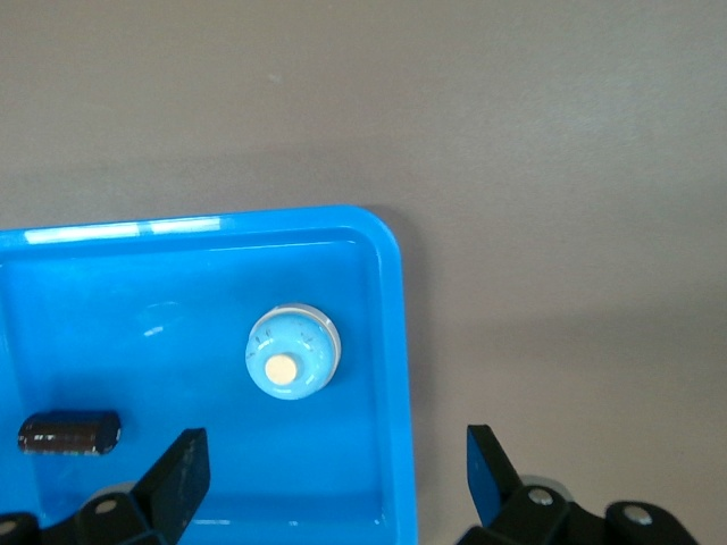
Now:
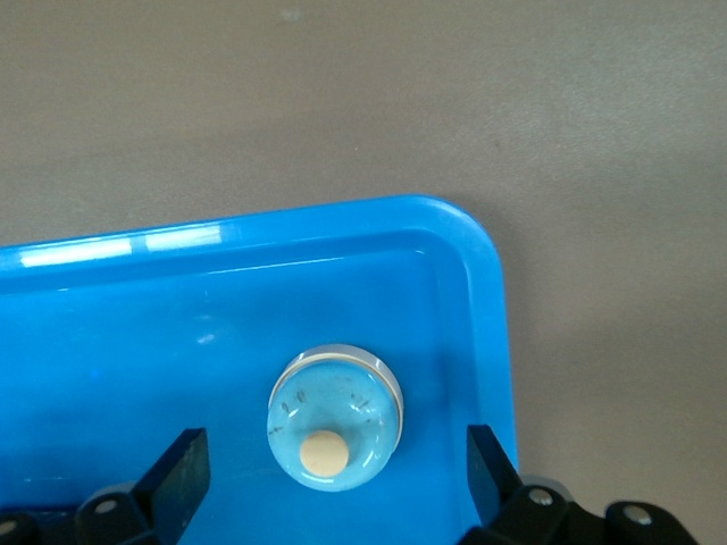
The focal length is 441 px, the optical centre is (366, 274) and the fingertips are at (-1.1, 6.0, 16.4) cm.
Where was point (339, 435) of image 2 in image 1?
[291, 357]
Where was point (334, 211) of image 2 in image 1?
[295, 214]
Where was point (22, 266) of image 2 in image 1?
[72, 239]
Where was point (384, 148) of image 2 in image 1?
[334, 171]
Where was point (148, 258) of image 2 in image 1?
[168, 238]
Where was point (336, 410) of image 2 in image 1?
[290, 342]
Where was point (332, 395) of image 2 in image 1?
[288, 333]
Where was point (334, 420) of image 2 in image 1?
[289, 349]
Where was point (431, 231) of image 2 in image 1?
[359, 230]
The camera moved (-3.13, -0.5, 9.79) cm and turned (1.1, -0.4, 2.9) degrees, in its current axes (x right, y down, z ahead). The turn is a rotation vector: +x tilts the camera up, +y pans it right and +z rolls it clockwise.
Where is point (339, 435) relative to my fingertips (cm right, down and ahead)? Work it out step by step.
Same point in image 1: (291, 357)
Lens distortion: small
Without the rotation = (291, 357) rotated by (-1.1, 0.4, -2.9) degrees = (298, 369)
Parallax in y = 369 - 435 = -66 px
Pixels from centre = 369 - 274 = 95 px
Depth = (focal length × move down - pixels from centre × move ahead) / parallax = (441 × (-0.5) - 95 × 9.79) / (-66) = (-220.5 - 930.05) / (-66) = -1150.55 / (-66) = 17.4 cm
Right of the camera = (x - centre x) × depth / focal length = (339 - 366) × 17.4 / 441 = -1.1 cm
Down from the camera = (y - centre y) × depth / focal length = (435 - 274) × 17.4 / 441 = 6.4 cm
Offset = (right, down, depth) - fingertips = (-1.1, 6.4, 17.4) - (-1.1, 6.0, 16.4) = (0.0, 0.4, 1.0) cm
Between the fingers? maybe
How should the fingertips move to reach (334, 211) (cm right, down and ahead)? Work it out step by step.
Same point in image 1: (295, 214)
Lens distortion: small
Without the rotation = (295, 214) rotated by (-1.1, 0.4, -2.9) degrees = (296, 226)
Parallax in x = 296 - 334 = -38 px
Pixels from centre = 296 - 366 = -70 px
Depth = (focal length × move right - pixels from centre × move ahead) / parallax = (441 × (-3.13) - (-70) × 9.79) / (-38) = (-1380.33 - (-685.3)) / (-38) = -695.03 / (-38) = 18.3 cm
Right of the camera = (x - centre x) × depth / focal length = (334 - 366) × 18.3 / 441 = -1.3 cm
Down from the camera = (y - centre y) × depth / focal length = (211 - 274) × 18.3 / 441 = -2.6 cm
Offset = (right, down, depth) - fingertips = (-1.3, -2.6, 18.3) - (-1.1, 6.0, 16.4) = (-0.2, -8.6, 1.9) cm
Between the fingers? no
